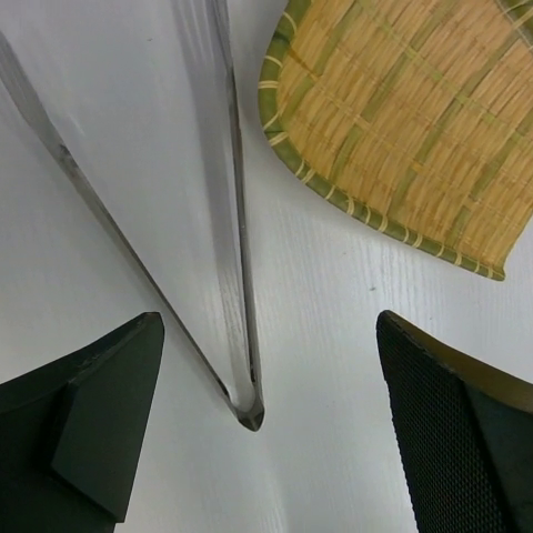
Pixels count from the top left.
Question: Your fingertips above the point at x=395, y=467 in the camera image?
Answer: Yes.

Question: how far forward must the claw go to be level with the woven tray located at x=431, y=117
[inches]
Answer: Roughly 6.8 inches.

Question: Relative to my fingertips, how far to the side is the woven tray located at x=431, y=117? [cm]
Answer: 10.5 centimetres right.

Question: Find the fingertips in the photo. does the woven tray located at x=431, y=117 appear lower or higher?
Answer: Higher.

